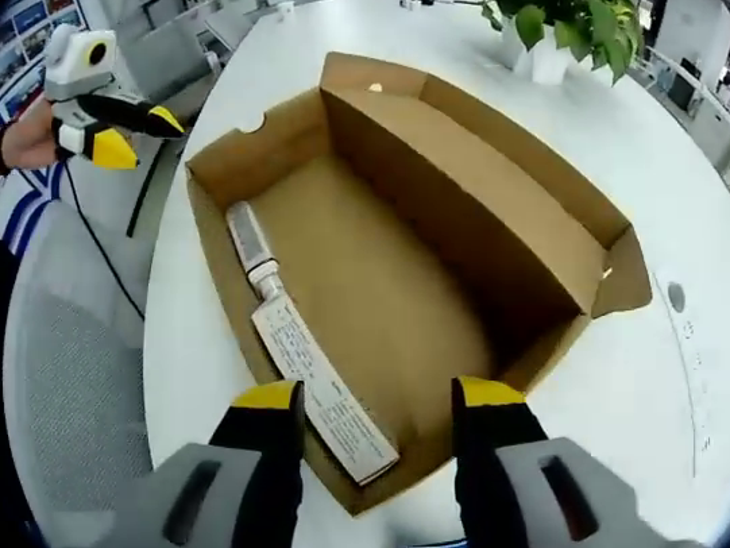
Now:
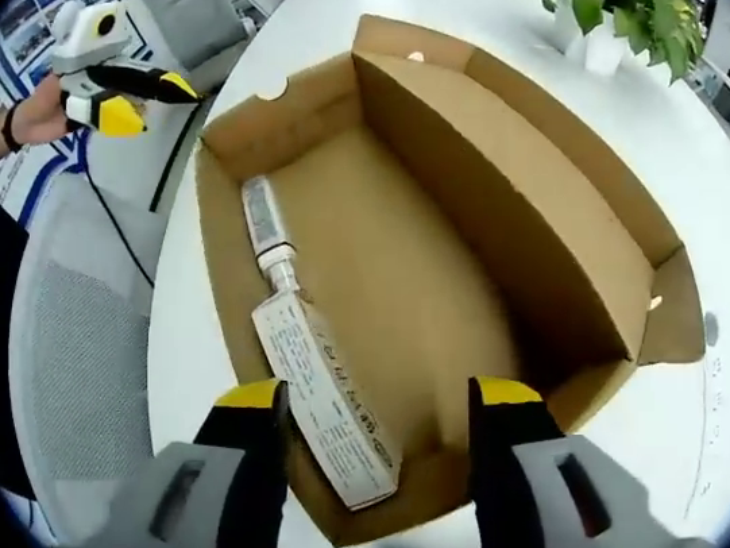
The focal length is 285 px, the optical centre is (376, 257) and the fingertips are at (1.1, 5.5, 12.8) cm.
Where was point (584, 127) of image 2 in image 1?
[532, 137]
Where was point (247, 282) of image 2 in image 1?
[243, 291]
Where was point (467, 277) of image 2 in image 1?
[433, 275]
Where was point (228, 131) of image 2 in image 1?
[213, 162]
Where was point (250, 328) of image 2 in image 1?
[251, 328]
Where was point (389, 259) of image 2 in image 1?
[363, 267]
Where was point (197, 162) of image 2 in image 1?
[188, 190]
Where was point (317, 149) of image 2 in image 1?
[292, 175]
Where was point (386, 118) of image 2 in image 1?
[352, 144]
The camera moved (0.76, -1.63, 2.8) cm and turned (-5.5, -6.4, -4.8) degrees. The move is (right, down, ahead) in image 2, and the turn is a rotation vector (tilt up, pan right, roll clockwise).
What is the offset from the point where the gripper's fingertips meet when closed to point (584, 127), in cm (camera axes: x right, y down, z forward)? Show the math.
Match in image 1: (532, 137)
Lens distortion: too large to triangulate
Depth by eye ≈ 17.8 cm
Right of the camera ≈ 18.0 cm
Down from the camera ≈ -11.2 cm
Offset = (right, down, depth) - fingertips = (18.0, -11.2, 17.8) - (1.1, 5.5, 12.8) = (16.9, -16.7, 5.0) cm
Would closing now pinch that exact spot? no
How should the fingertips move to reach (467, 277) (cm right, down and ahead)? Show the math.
Match in image 1: (433, 275)
Lens distortion: small
With the camera's turn undone = (433, 275) rotated by (5.5, 6.4, 4.8) degrees = (466, 254)
Disparity in y = 254 - 277 = -23 px
Pixels from centre = 254 - 257 = -3 px
Depth = (focal length * move down - pixels from centre * move ahead) / disparity = (285 * (-1.63) - (-3) * 2.8) / (-23) = (-464.55 - (-8.4)) / (-23) = -456.15 / (-23) = 19.8 cm
Right of the camera ≈ 6.6 cm
Down from the camera ≈ 1.5 cm
Offset = (right, down, depth) - fingertips = (6.6, 1.5, 19.8) - (1.1, 5.5, 12.8) = (5.5, -4.0, 7.0) cm
Would closing now pinch that exact spot? no
